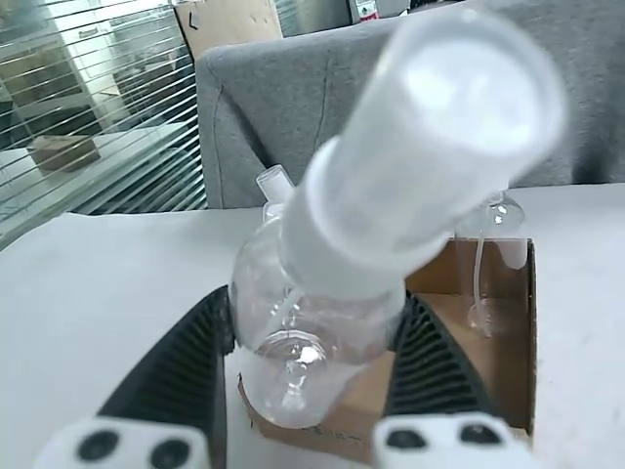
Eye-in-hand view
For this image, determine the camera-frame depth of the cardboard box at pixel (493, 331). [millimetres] About 316 millimetres
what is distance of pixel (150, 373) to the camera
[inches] About 3.5 inches
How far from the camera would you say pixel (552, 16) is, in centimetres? About 35.7 centimetres
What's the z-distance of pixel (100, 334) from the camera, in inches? About 17.1 inches
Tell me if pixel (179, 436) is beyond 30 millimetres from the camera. Yes
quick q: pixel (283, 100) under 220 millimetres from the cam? No
